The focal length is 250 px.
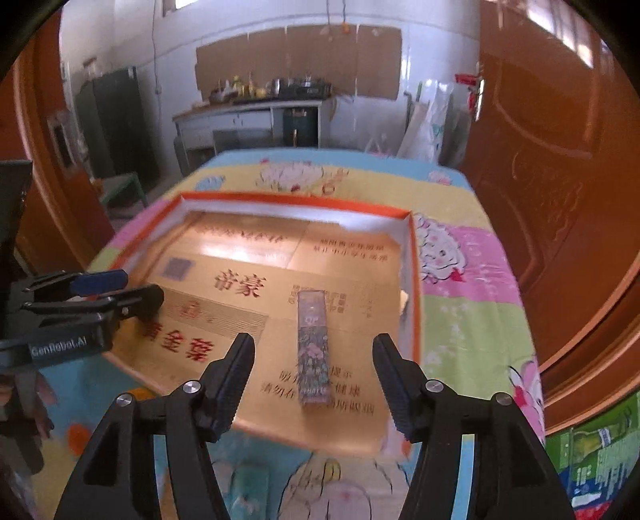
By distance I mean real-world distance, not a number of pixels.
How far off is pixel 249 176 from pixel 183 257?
8.33 inches

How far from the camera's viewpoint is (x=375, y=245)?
0.244 m

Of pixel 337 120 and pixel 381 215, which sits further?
pixel 337 120

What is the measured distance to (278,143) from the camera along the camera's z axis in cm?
158.8

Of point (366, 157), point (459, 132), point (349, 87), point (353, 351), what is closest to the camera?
point (353, 351)

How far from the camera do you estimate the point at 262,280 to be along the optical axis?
0.215 m

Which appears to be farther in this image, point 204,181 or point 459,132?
point 459,132

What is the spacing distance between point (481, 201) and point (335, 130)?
1.478 metres

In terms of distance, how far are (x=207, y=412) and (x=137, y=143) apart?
115.91 inches

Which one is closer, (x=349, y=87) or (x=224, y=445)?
(x=224, y=445)

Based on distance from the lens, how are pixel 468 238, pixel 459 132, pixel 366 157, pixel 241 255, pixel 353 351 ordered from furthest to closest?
pixel 459 132 → pixel 366 157 → pixel 468 238 → pixel 241 255 → pixel 353 351

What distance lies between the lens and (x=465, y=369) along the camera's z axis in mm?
157

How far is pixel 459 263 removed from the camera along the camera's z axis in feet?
0.773

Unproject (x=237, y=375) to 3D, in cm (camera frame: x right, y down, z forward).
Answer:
(-3.1, 4.0, 8.8)

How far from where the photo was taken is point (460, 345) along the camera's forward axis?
171mm

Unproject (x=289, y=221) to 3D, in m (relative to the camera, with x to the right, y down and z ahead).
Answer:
(-0.030, -0.060, 0.278)

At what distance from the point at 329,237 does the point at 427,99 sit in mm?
2001

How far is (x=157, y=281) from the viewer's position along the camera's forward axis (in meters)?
0.216

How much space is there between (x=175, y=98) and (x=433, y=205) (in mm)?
2731

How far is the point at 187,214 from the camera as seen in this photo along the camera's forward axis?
0.304 meters

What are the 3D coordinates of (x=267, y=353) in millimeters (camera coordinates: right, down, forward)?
(-35, 58, 172)

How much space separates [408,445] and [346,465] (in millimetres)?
44

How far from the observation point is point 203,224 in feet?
0.929
